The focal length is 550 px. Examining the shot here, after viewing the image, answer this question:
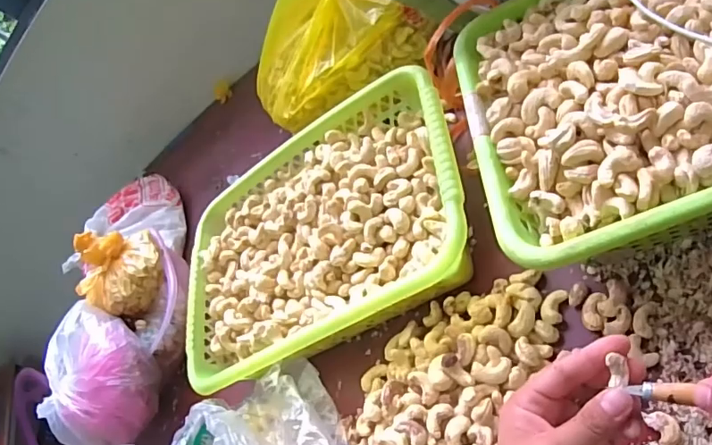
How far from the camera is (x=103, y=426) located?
0.601 m

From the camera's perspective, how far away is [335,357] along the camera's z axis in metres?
0.519

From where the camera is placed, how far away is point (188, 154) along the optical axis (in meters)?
0.978

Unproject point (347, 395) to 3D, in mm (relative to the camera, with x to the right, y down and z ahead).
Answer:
(-11, 157, 490)

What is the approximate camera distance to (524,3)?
442 millimetres

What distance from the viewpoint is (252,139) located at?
0.851 meters

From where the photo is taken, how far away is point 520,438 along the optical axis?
0.263 m

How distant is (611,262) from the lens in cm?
36.9

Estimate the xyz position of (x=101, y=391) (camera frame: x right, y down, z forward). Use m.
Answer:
(-0.315, 0.176, 0.589)

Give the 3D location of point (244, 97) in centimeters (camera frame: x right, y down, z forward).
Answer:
(-19.9, -22.3, 93.7)

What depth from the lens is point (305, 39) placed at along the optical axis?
61.1cm

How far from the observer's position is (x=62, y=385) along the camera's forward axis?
631mm
